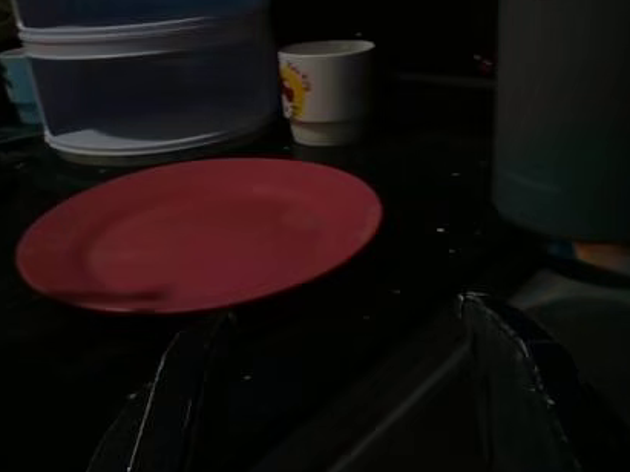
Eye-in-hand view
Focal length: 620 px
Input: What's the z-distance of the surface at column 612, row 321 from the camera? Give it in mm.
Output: 354 mm
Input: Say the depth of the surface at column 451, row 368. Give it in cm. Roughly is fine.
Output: 31 cm
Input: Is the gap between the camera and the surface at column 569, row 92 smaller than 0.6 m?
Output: yes
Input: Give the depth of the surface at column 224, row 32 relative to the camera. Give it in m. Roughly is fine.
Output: 0.53 m
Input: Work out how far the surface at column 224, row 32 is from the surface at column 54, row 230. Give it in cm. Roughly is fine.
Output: 24 cm
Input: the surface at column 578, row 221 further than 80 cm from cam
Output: no
